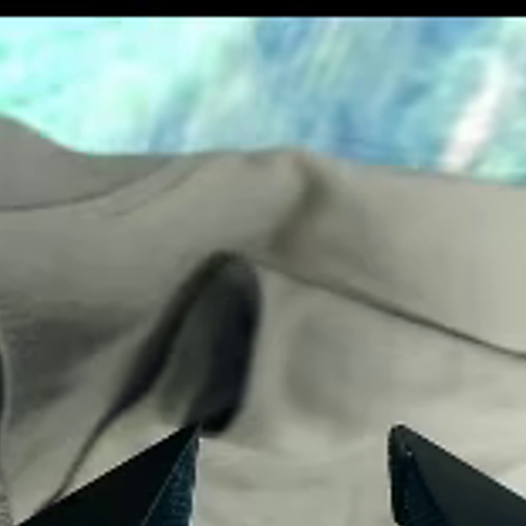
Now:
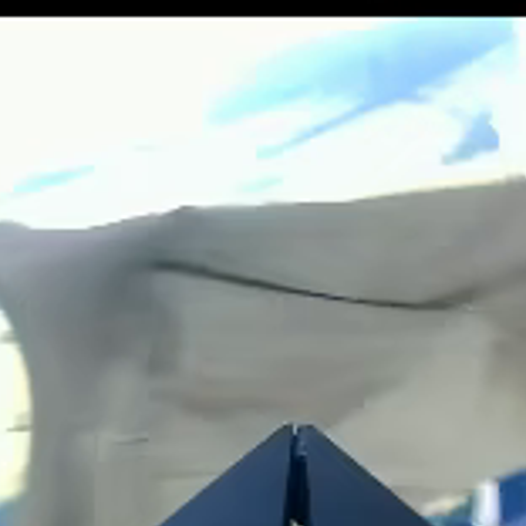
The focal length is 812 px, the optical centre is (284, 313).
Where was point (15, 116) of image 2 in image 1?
out of view
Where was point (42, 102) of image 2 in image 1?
out of view
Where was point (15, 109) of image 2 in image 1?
out of view
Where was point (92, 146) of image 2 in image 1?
out of view
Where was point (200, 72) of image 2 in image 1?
out of view
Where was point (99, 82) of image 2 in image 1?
out of view
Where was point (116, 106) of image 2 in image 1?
out of view
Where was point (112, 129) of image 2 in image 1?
out of view
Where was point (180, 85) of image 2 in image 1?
out of view
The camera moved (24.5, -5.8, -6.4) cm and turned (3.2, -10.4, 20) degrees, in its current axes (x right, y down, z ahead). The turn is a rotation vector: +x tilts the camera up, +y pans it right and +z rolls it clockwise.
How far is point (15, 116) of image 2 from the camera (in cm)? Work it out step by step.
Same point in image 1: out of view, so can't triangulate
Depth by eye ≈ 31.4 cm
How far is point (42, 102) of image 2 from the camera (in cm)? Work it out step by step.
Same point in image 1: out of view, so can't triangulate
Depth by eye ≈ 31.8 cm
